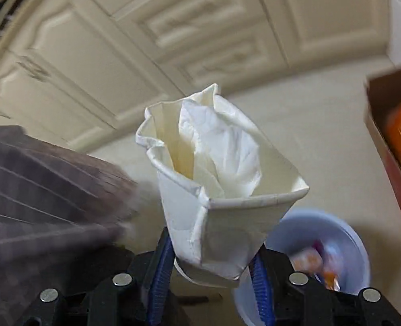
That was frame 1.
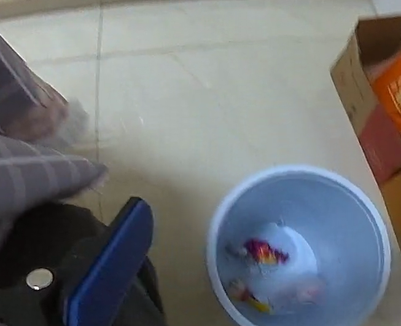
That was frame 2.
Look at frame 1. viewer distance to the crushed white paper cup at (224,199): 67 mm
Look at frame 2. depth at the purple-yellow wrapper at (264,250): 682 mm
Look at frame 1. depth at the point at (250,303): 410 mm
